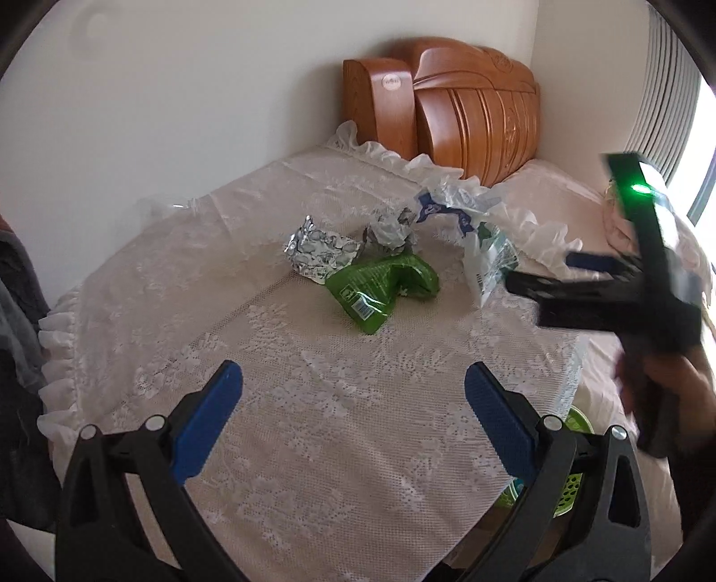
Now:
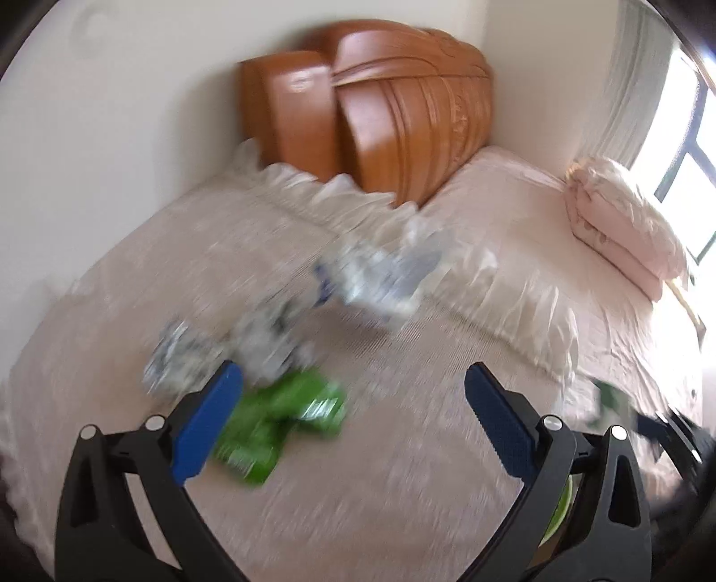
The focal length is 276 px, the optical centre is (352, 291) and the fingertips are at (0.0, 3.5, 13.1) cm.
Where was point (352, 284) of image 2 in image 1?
[448, 200]
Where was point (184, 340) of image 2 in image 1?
[314, 235]
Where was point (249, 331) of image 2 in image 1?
[381, 218]
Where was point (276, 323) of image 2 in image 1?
[398, 218]
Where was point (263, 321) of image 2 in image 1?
[390, 215]
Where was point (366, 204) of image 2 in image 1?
[443, 173]
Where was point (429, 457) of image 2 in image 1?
[498, 325]
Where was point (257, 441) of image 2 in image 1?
[380, 292]
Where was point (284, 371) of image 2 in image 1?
[403, 245]
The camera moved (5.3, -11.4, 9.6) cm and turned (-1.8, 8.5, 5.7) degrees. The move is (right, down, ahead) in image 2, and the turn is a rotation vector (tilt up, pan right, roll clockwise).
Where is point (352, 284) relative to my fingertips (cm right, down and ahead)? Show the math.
In image 1: (448, 200)
Lens distortion: too large to triangulate
Estimated depth ≈ 19.5 cm
Right of the camera = (x − centre x) × depth ÷ focal length = (352 − 352) × 19.5 ÷ 276 = 0.0 cm
Down from the camera = (y − centre y) × depth ÷ focal length = (284 − 291) × 19.5 ÷ 276 = -0.5 cm
From the fingertips = (right, down, depth) − fingertips = (0.0, -0.5, 19.5) − (0.0, 3.5, 13.1) = (0.0, -4.0, 6.4) cm
If I closed now, would that point be between the fingertips? no
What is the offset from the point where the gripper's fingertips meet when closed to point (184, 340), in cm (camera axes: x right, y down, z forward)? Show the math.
In image 1: (314, 235)
Lens distortion: too large to triangulate
Estimated depth ≈ 21.1 cm
Right of the camera ≈ -15.1 cm
Down from the camera ≈ 4.4 cm
From the fingertips = (right, down, depth) − fingertips = (-15.1, 4.4, 21.1) − (0.0, 3.5, 13.1) = (-15.1, 0.9, 8.0) cm
If I closed now, would that point be between the fingertips? no
